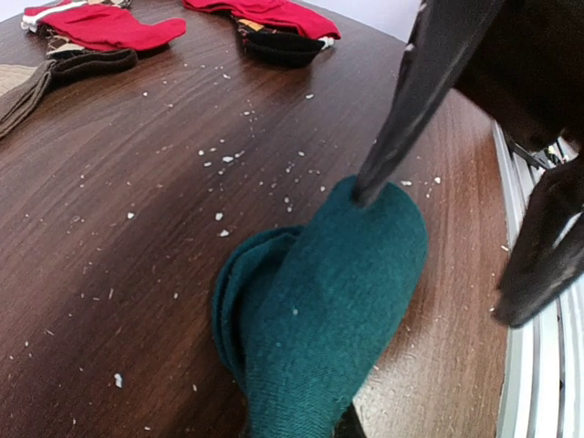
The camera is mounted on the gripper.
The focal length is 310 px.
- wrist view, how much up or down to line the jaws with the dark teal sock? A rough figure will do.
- up 4 centimeters
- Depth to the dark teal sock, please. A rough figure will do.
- 7 centimeters
